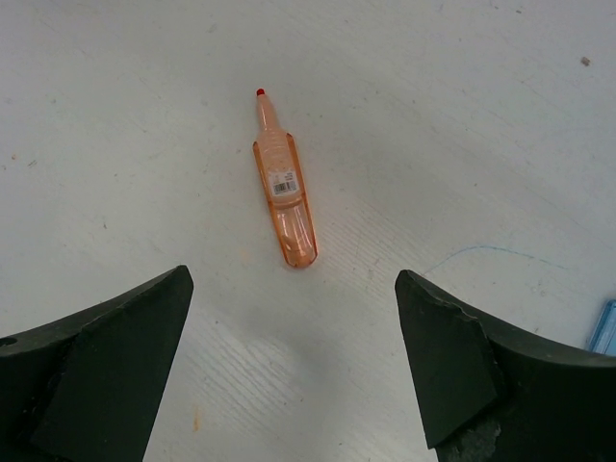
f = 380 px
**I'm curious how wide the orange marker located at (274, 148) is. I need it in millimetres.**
24

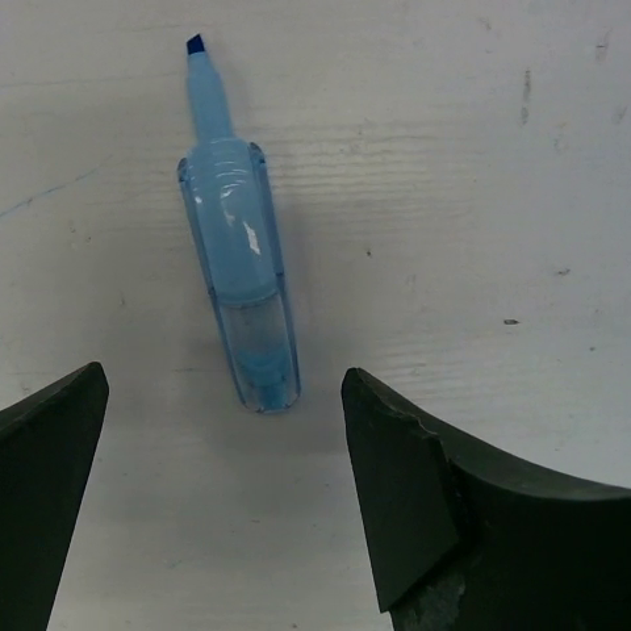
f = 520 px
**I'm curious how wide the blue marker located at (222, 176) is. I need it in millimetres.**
25

